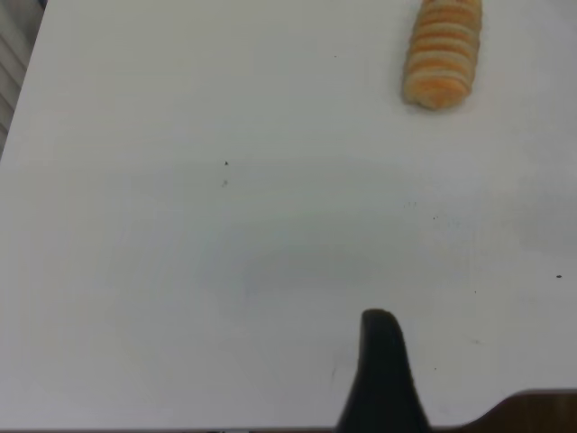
How far off is the bread at pixel (442, 53) from point (365, 214)? (Unit: centimetres) Answer: 16.8
Under 20 centimeters from the camera, the bread at pixel (442, 53)? Reply YES or NO. Answer: NO
what's the gap in depth from point (260, 271) to point (379, 63)
(Unit: centimetres) Answer: 9.9
What's the depth to point (365, 214)? (Unit: centimetres) Answer: 47.8
Please tell me the depth of point (119, 219) as seen from the camera. (Unit: centimetres) Answer: 48.2
